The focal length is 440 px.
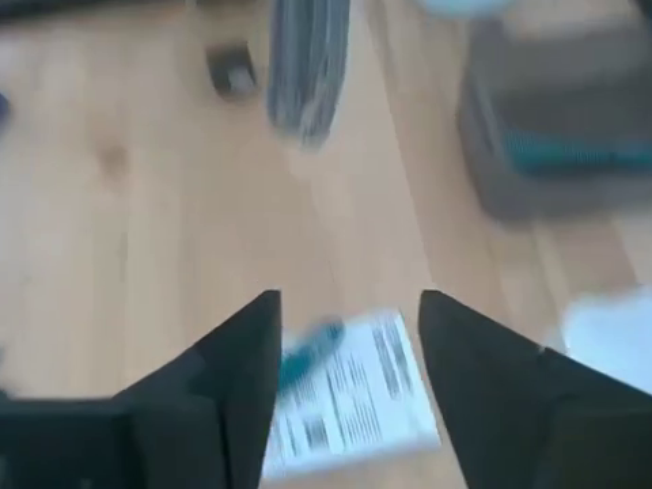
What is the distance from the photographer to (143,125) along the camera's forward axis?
396 mm

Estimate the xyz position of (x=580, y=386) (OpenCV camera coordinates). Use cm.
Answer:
(3.7, 2.1, 6.6)

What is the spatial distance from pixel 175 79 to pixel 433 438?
37.5 centimetres

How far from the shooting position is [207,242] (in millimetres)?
350

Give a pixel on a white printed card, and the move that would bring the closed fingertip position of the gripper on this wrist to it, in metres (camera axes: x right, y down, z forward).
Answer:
(363, 394), offset (0.020, 0.079, 0.178)

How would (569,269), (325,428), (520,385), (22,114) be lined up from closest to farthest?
(520,385)
(325,428)
(569,269)
(22,114)

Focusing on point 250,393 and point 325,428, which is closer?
point 250,393

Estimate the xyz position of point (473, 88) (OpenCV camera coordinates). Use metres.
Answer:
(0.107, -0.114, 0.327)

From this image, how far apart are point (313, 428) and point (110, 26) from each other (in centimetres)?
43.9

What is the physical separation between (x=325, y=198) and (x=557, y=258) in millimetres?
180

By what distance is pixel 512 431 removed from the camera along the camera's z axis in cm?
6.8

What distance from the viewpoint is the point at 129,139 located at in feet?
1.282

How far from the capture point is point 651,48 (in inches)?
15.48

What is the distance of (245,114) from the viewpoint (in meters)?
0.394

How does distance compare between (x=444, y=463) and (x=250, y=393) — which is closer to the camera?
(x=250, y=393)

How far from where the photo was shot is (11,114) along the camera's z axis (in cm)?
40.8

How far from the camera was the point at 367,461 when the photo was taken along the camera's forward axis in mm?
288

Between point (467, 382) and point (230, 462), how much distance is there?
44 mm
